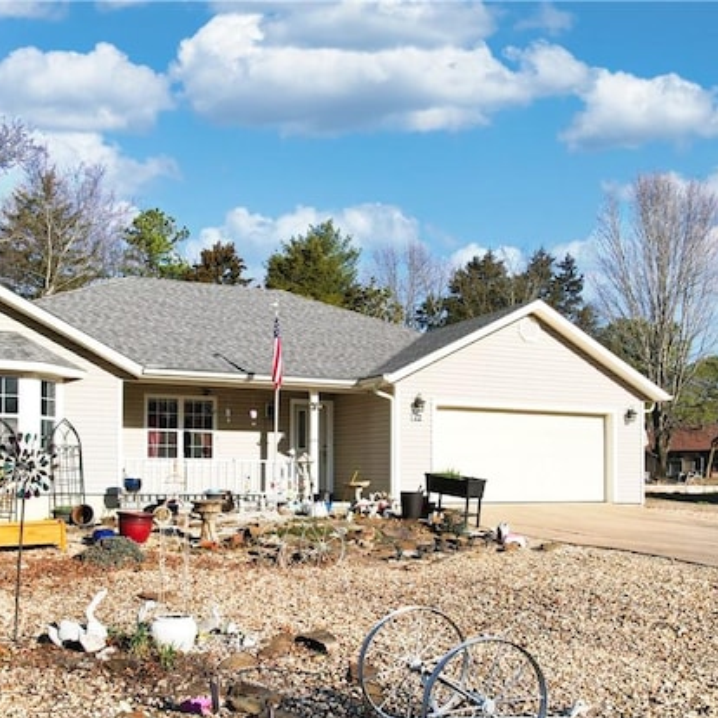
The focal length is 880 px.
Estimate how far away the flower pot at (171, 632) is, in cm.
674.2
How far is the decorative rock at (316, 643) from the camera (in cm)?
717.2
